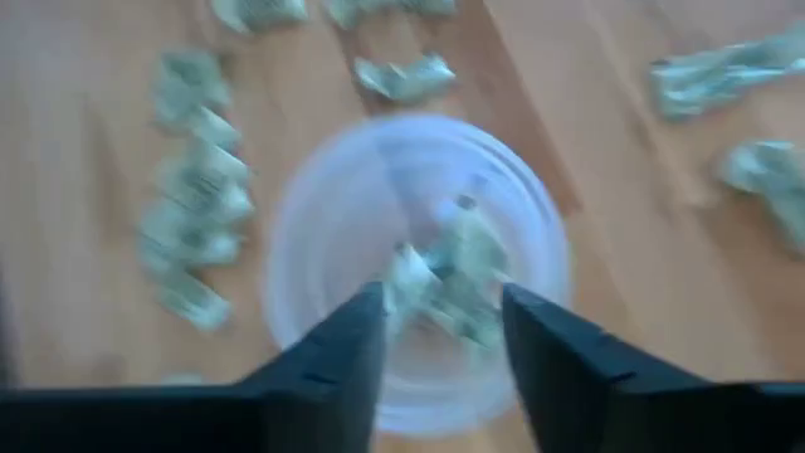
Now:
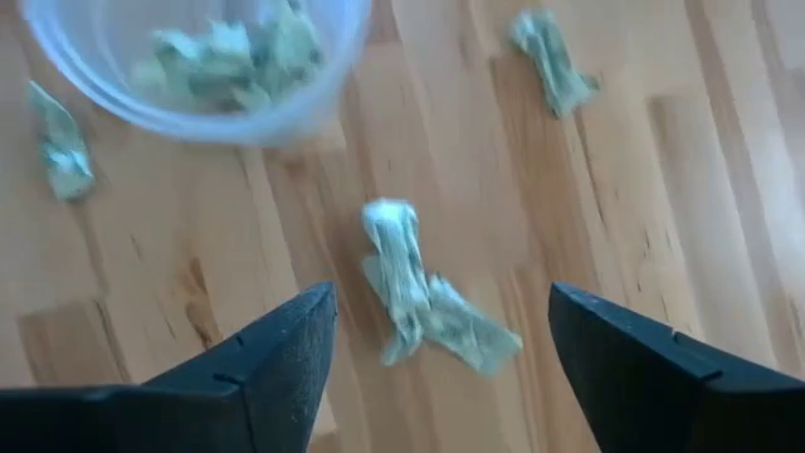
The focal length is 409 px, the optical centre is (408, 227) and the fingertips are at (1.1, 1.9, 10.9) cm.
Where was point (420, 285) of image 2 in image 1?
out of view
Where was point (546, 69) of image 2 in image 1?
[783, 212]
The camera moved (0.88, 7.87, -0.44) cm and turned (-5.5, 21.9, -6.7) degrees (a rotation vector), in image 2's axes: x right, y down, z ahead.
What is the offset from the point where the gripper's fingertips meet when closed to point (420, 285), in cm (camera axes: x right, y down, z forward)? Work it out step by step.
Same point in image 1: out of view, so can't triangulate
Depth by eye ≈ 21.6 cm
Right of the camera = (x − centre x) × depth ÷ focal length = (420 − 408) × 21.6 ÷ 409 = 0.6 cm
Down from the camera = (y − centre y) × depth ÷ focal length = (285 − 227) × 21.6 ÷ 409 = 3.1 cm
From the fingertips = (right, down, depth) − fingertips = (0.6, 3.1, 21.6) − (1.1, 1.9, 10.9) = (-0.5, 1.2, 10.7) cm
Would the fingertips close on that exact spot? no
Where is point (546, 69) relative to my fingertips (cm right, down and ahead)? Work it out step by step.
Same point in image 1: (783, 212)
Lens distortion: small
Corrected for the turn = (783, 212) rotated by (5.5, -21.9, 6.7) degrees = (564, 206)
Shift in y = 206 − 69 = 137 px
Pixels from centre = 206 − 227 = -21 px
Depth = (focal length × move down − pixels from centre × move ahead) ÷ shift = (409 × 7.87 − (-21) × (-0.44)) ÷ 137 = (3218.83 − 9.24) ÷ 137 = 3209.59 ÷ 137 = 23.4 cm
Right of the camera = (x − centre x) × depth ÷ focal length = (546 − 408) × 23.4 ÷ 409 = 7.9 cm
Down from the camera = (y − centre y) × depth ÷ focal length = (69 − 227) × 23.4 ÷ 409 = -9.0 cm
From the fingertips = (right, down, depth) − fingertips = (7.9, -9.0, 23.4) − (1.1, 1.9, 10.9) = (6.8, -10.9, 12.5) cm
Would the fingertips close on that exact spot? no
